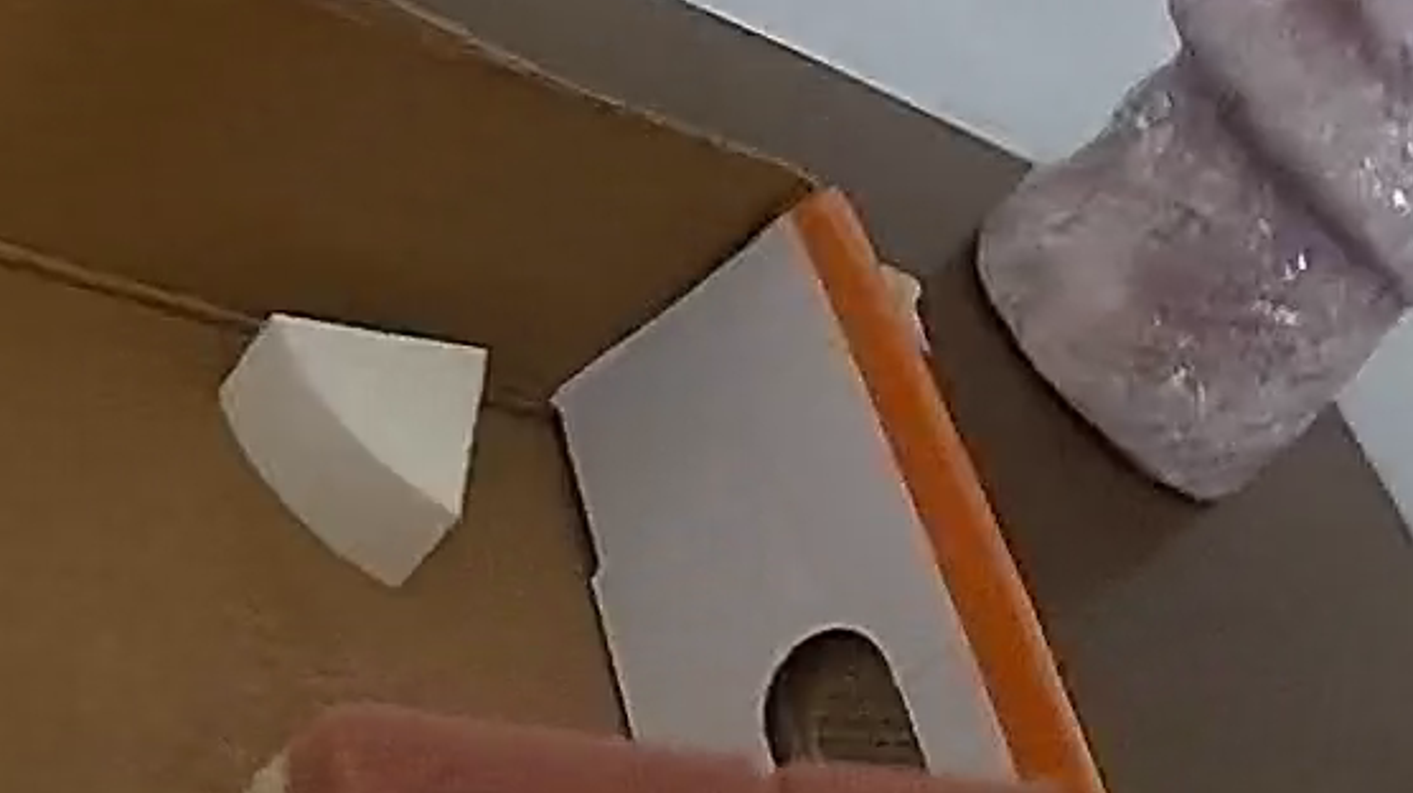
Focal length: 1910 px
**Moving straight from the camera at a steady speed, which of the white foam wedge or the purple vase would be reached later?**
the purple vase

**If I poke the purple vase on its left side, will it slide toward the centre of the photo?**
no

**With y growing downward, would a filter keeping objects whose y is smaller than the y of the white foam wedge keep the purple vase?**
yes

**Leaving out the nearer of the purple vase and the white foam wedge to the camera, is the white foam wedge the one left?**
no

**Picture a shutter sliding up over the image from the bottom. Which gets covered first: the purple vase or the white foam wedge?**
the white foam wedge

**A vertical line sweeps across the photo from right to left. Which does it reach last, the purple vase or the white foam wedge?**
the white foam wedge

